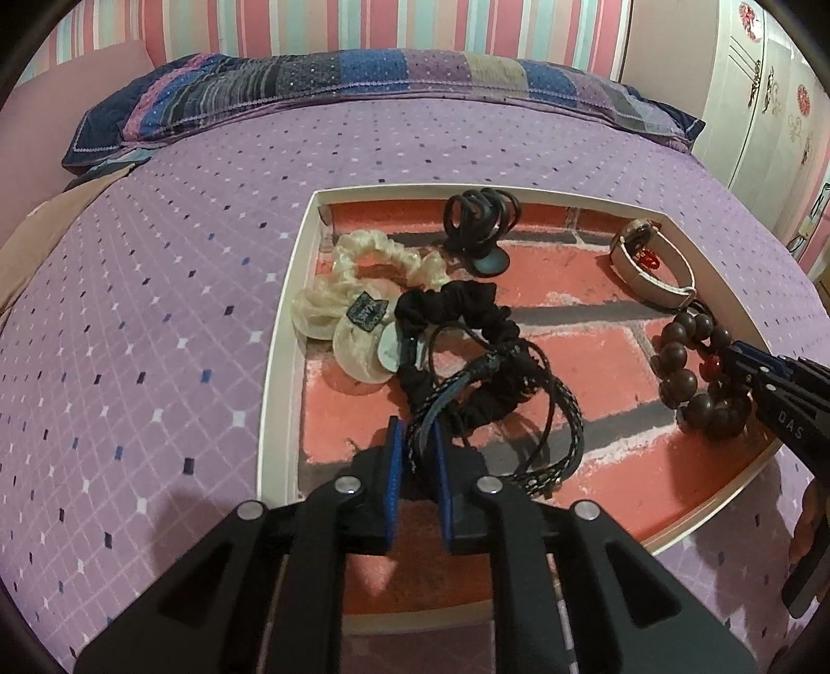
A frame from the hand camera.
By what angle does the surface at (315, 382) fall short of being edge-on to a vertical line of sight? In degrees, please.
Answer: 89°
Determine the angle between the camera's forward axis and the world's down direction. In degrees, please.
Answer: 38°
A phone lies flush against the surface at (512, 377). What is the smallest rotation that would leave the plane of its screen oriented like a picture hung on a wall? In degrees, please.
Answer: 49°
